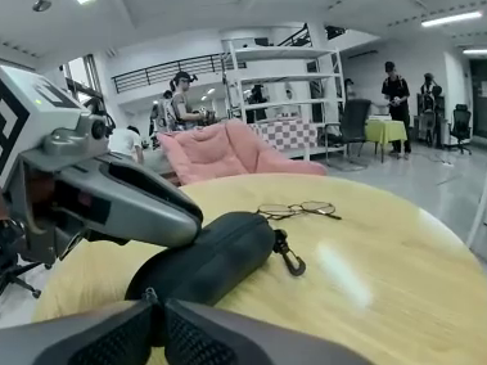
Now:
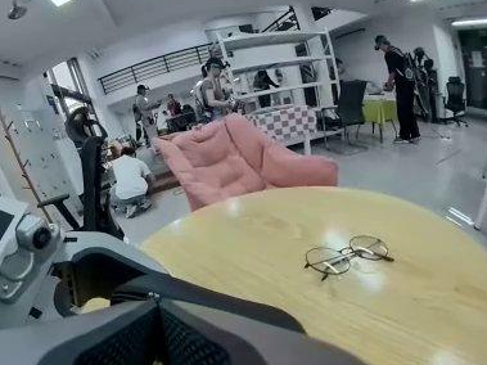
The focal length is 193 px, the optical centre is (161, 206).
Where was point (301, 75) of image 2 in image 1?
[310, 90]
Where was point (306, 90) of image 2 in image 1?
[313, 106]
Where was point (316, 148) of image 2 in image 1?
[317, 162]
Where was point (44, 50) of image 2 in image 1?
[62, 44]
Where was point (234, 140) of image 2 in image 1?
[232, 143]
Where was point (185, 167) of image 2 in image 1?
[183, 161]
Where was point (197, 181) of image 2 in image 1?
[192, 174]
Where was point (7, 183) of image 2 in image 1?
hidden
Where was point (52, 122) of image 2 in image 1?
hidden
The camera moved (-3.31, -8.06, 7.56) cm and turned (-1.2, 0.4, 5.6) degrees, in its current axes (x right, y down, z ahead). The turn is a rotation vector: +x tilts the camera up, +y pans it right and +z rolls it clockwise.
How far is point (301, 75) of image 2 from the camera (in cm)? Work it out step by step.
In image 1: (310, 90)
Lens distortion: too large to triangulate
Depth by eye ≈ 384.5 cm
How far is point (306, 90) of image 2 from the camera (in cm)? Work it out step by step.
In image 1: (313, 106)
Lens distortion: too large to triangulate
Depth by eye ≈ 378.2 cm
